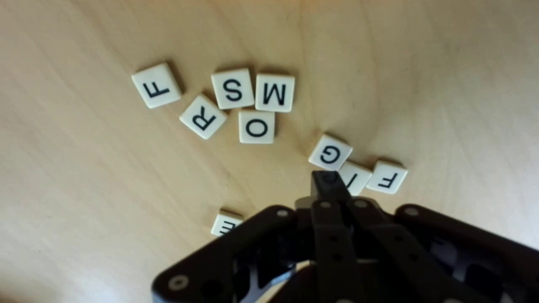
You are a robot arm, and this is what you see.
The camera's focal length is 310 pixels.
The width across the white tile at (154, 81) works out to 19 millimeters.
